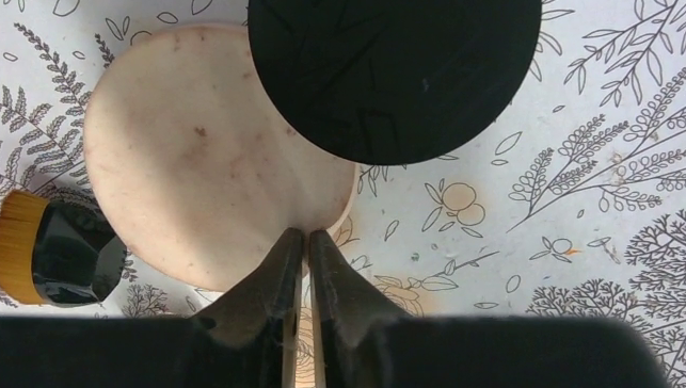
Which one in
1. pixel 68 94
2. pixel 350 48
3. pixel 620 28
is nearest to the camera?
pixel 350 48

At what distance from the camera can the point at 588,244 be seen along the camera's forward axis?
151 mm

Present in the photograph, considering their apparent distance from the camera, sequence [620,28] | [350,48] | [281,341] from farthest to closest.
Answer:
[620,28] > [350,48] > [281,341]

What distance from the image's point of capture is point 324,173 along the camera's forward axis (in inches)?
5.45

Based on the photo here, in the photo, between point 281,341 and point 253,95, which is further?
point 253,95

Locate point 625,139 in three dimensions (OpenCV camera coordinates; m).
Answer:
(0.080, -0.016, 0.136)

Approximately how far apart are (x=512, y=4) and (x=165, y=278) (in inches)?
5.88

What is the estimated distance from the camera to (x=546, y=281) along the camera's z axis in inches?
6.24

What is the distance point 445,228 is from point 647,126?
0.063m

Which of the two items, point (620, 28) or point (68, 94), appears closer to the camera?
point (620, 28)

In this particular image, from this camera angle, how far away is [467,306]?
0.544 ft

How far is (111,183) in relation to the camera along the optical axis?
14.5cm

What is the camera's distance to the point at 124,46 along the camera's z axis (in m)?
0.139

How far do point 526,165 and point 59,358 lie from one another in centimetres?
13.5

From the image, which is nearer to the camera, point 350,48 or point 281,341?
point 281,341

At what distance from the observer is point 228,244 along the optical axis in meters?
0.149

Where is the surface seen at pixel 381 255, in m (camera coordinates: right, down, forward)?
(0.013, 0.021, 0.161)

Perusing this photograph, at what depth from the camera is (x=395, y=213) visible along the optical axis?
15.4 centimetres

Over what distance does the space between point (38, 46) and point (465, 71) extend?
5.26 inches

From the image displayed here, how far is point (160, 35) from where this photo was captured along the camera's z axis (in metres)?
0.124

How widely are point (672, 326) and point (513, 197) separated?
72 mm

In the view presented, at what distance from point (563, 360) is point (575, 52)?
11.7cm

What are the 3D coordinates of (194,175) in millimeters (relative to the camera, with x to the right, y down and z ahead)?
(-46, -6, 141)
